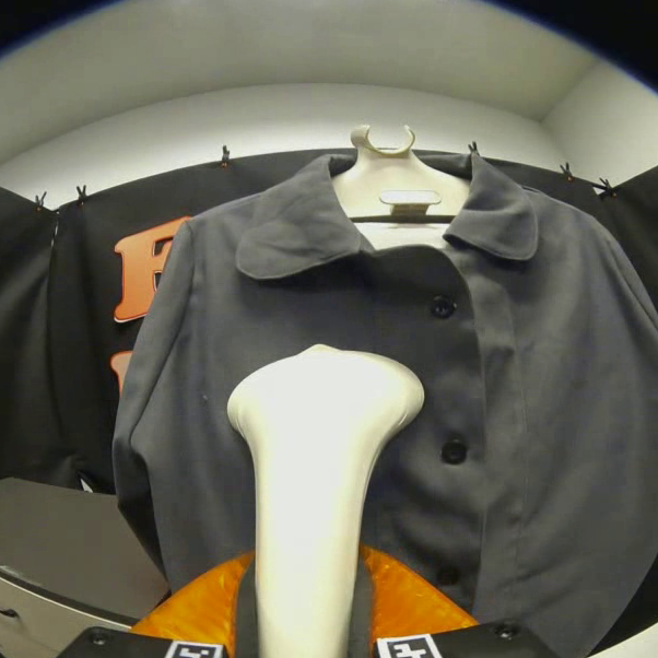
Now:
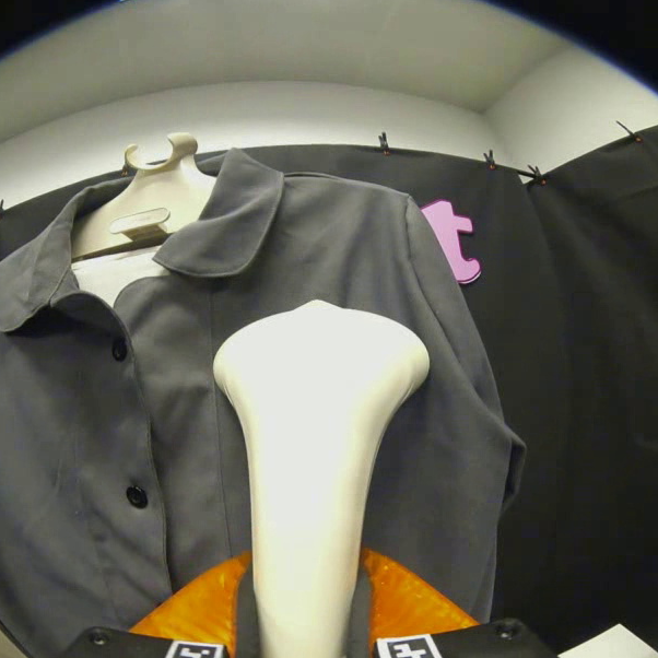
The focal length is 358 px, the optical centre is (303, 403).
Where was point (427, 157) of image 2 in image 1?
[515, 167]
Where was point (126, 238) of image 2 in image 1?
[390, 211]
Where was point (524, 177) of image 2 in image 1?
[597, 189]
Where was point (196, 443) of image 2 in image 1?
[504, 399]
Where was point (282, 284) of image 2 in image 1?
[546, 274]
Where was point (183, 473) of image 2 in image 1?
[491, 428]
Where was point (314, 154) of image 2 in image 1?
hidden
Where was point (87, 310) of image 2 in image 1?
[416, 264]
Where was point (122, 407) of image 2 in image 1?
[451, 361]
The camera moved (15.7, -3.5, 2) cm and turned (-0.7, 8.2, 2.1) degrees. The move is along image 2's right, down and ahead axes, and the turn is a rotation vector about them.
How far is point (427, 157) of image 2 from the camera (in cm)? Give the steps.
Same point in image 1: (515, 167)
Lens distortion: too large to triangulate
Depth by eye ≈ 80.3 cm
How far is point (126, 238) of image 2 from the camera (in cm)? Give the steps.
Same point in image 1: (390, 211)
Lens distortion: too large to triangulate
Depth by eye ≈ 21.4 cm
